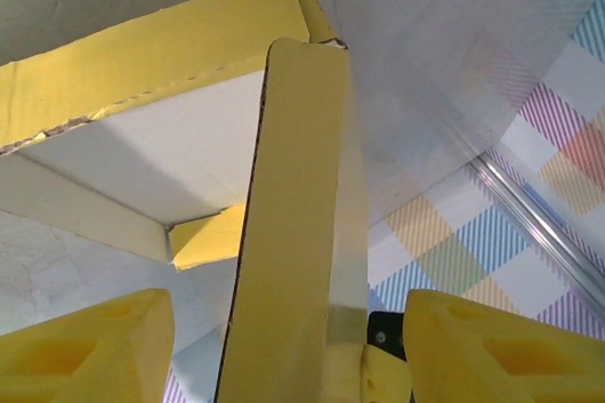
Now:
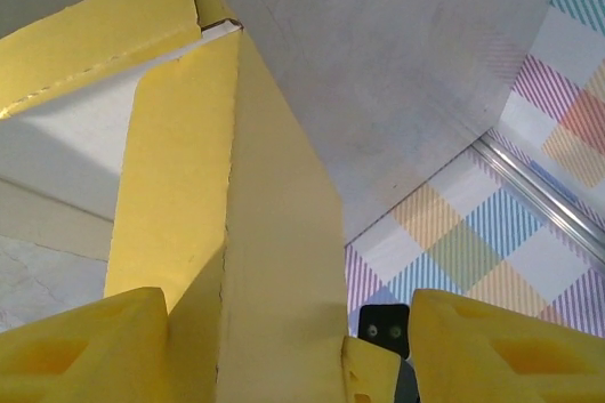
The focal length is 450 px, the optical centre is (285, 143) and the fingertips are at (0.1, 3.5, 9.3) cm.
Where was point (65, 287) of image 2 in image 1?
[92, 269]
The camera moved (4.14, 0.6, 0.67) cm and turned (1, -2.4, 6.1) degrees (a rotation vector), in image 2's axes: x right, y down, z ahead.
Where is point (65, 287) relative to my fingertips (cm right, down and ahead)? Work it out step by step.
In image 1: (92, 269)
Lens distortion: small
Without the rotation = (92, 269) rotated by (-1, 2.4, -6.1) degrees = (128, 294)
Shift in x = 128 - 65 = 63 px
Pixels from centre = 128 - 285 = -157 px
Depth = (focal length * move right - pixels from centre * move ahead) / shift = (450 * 4.14 - (-157) * 0.67) / 63 = (1863 - (-105.19)) / 63 = 1968.19 / 63 = 31.2 cm
Right of the camera ≈ -15.4 cm
Down from the camera ≈ 10.1 cm
Offset = (right, down, depth) - fingertips = (-15.4, 10.1, 31.2) - (0.1, 3.5, 9.3) = (-15.5, 6.6, 21.9) cm
Between the fingers? no
